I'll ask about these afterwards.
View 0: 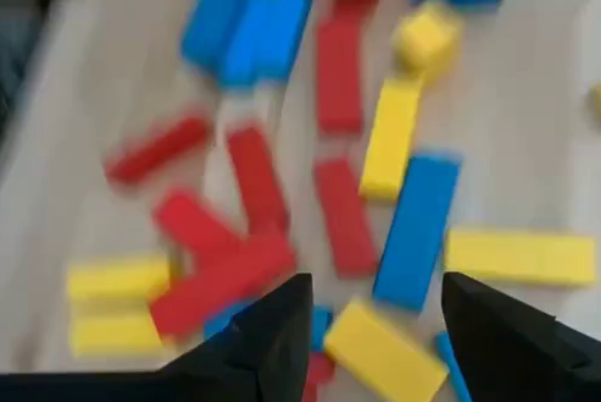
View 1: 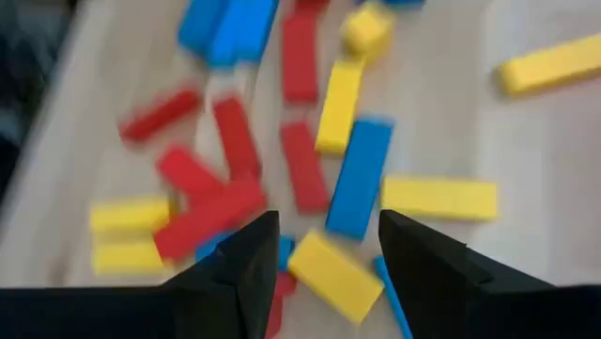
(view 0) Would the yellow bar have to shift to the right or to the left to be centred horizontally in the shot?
right
